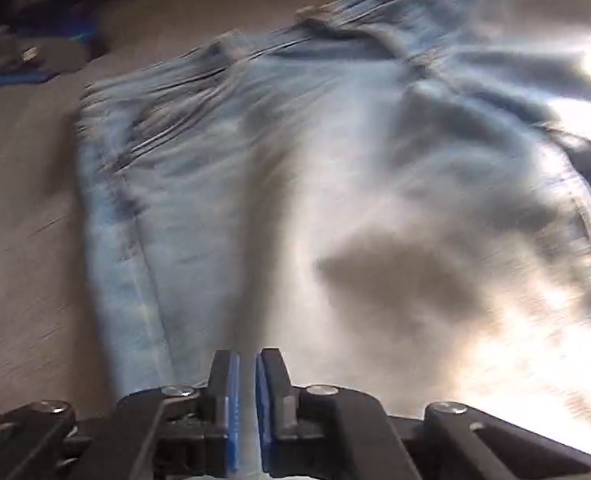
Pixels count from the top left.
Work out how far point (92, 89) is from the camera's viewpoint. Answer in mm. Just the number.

348

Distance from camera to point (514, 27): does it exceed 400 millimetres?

No.

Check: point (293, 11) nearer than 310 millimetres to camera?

No.

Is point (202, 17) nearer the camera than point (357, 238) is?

No.

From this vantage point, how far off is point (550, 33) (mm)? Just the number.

309

